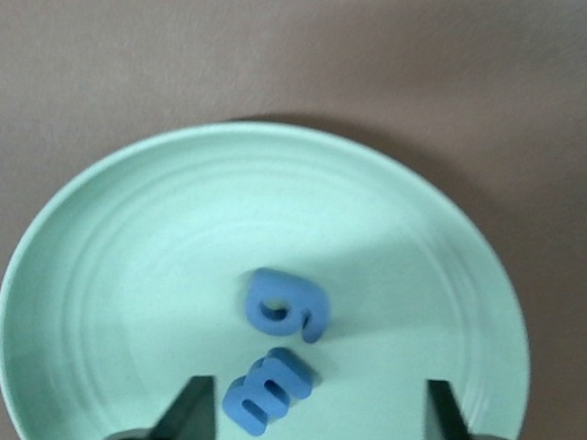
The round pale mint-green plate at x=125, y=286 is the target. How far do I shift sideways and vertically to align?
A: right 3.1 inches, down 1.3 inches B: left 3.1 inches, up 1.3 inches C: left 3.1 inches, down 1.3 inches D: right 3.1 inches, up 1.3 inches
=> B
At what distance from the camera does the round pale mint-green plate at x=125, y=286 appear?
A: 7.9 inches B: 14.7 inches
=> A
